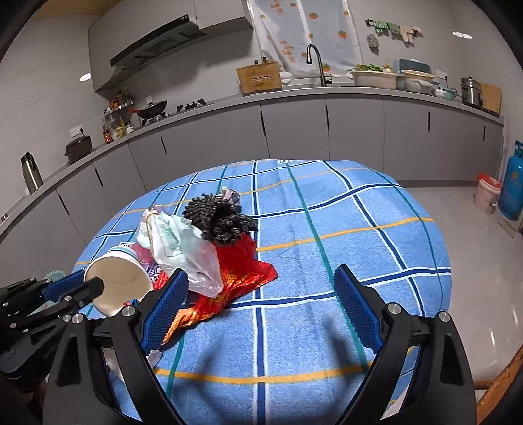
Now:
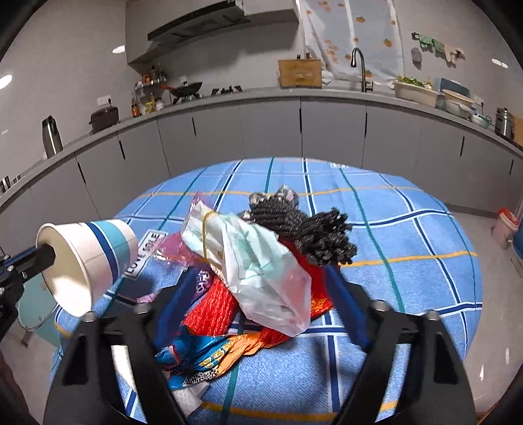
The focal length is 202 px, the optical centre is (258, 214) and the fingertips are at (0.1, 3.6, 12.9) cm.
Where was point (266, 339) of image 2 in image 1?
[199, 310]
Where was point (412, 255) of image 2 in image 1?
[348, 229]
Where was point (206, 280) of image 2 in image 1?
[159, 272]
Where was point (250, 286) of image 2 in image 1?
[176, 260]
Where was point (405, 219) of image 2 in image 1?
[344, 198]
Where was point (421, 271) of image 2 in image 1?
[356, 243]
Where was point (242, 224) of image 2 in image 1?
[165, 217]
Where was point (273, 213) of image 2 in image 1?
[196, 208]
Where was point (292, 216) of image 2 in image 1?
[209, 207]
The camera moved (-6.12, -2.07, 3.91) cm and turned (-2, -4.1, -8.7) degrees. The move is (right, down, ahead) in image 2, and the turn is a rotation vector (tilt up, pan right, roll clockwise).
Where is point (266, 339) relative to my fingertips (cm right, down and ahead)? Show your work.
Same point in image 1: (199, 310)
Lens distortion: too large to triangulate
Estimated depth ≈ 13.7 cm
Right of the camera ≈ 0.6 cm
Down from the camera ≈ 9.9 cm
From the fingertips = (right, down, depth) - fingertips = (0.6, 9.9, 13.7) - (0.1, 3.6, 12.9) = (0.5, 6.3, 0.8) cm
Would closing now pinch that exact spot? no
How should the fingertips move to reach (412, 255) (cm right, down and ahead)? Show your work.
Same point in image 1: (348, 229)
Lens distortion: too large to triangulate
Estimated depth ≈ 19.0 cm
Right of the camera ≈ 18.8 cm
Down from the camera ≈ 5.0 cm
From the fingertips = (right, down, depth) - fingertips = (18.8, 5.0, 19.0) - (0.1, 3.6, 12.9) = (18.7, 1.4, 6.1) cm
Would closing now pinch that exact spot? no
